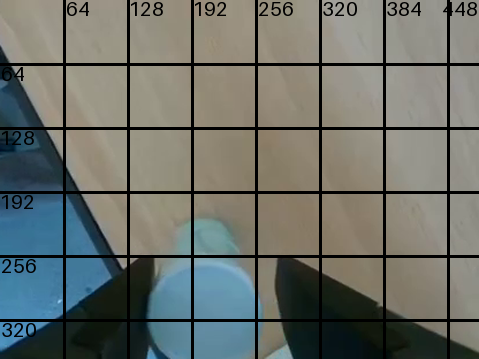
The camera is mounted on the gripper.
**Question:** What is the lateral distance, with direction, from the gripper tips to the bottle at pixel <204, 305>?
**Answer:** 0.7 centimetres to the left

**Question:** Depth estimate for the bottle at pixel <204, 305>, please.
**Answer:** approx. 8.6 centimetres

